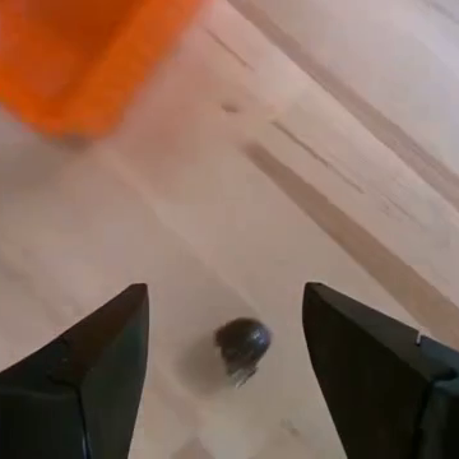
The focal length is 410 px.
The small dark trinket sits sixteen centimetres from the camera.
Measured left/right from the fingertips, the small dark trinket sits one centimetre to the right.
